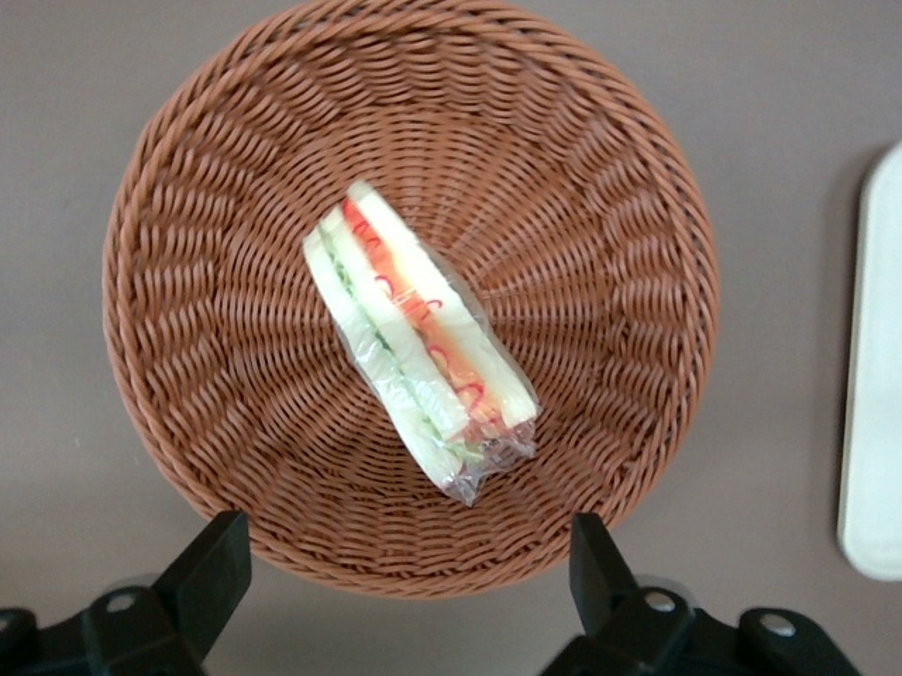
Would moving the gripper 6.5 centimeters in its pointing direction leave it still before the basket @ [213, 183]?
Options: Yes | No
Yes
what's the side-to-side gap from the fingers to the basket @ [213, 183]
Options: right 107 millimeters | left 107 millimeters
left 107 millimeters
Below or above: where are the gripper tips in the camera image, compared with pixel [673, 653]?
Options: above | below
above
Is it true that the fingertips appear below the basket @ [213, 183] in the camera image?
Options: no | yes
yes
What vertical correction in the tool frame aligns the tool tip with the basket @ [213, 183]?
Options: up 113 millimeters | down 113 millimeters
up 113 millimeters
